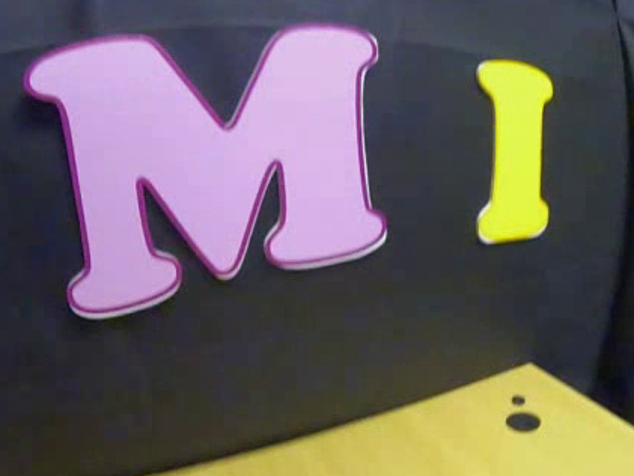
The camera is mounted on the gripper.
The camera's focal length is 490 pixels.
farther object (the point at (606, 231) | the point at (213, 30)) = The point at (606, 231)
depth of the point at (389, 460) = 23.4 inches
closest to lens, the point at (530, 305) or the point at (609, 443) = The point at (609, 443)
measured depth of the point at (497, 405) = 27.1 inches
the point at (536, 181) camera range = 25.9 inches
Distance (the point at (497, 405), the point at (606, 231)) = 15.8 inches
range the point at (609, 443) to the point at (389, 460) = 13.4 inches
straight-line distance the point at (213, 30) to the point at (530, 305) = 24.8 inches
